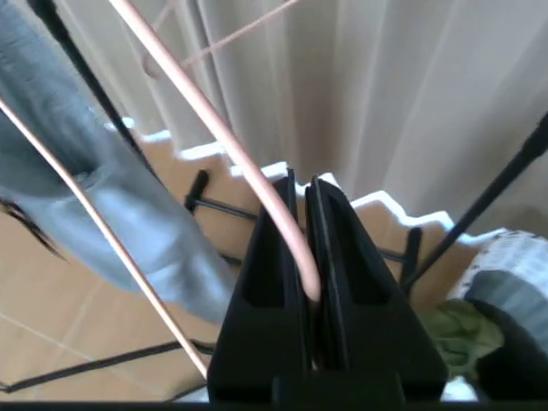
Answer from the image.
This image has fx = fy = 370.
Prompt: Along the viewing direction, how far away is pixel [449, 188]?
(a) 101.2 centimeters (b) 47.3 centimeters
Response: (a) 101.2 centimeters

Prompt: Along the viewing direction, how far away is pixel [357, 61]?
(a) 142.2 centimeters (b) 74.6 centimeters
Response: (b) 74.6 centimeters

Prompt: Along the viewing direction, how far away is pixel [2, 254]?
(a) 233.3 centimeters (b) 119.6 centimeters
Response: (b) 119.6 centimeters

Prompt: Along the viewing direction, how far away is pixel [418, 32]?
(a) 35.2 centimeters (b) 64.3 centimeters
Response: (b) 64.3 centimeters

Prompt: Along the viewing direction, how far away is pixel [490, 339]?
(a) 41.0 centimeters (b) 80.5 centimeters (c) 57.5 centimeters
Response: (c) 57.5 centimeters

